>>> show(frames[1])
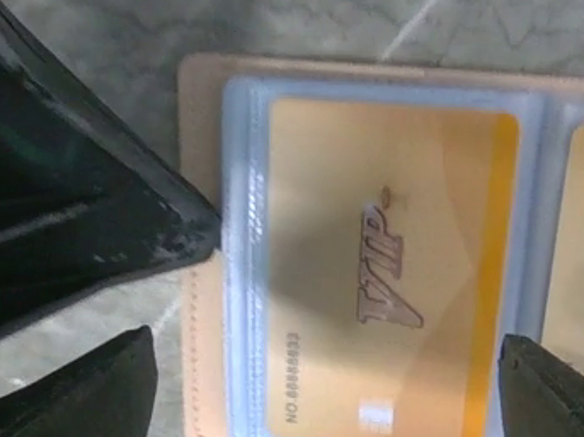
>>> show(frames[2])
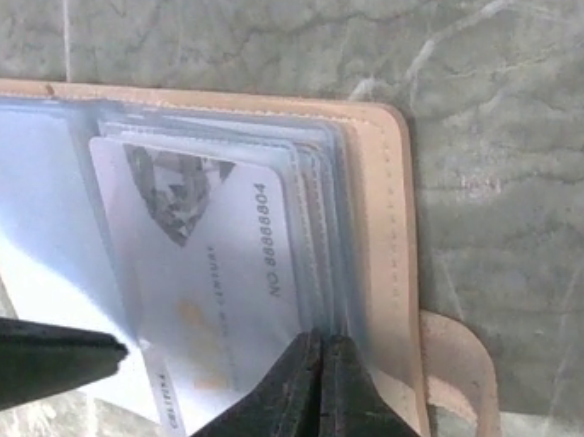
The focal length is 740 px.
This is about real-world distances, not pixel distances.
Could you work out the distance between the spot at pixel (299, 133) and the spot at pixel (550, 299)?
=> 5 centimeters
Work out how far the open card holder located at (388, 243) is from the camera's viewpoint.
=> 14 centimeters
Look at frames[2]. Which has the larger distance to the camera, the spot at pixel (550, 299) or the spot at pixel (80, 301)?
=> the spot at pixel (80, 301)
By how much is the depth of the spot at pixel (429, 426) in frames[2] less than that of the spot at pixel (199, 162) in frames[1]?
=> 3 centimeters
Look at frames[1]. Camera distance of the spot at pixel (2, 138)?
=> 13 centimeters
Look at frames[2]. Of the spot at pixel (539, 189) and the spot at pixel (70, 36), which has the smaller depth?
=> the spot at pixel (539, 189)
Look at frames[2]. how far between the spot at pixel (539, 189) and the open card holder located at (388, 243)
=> 3 centimeters
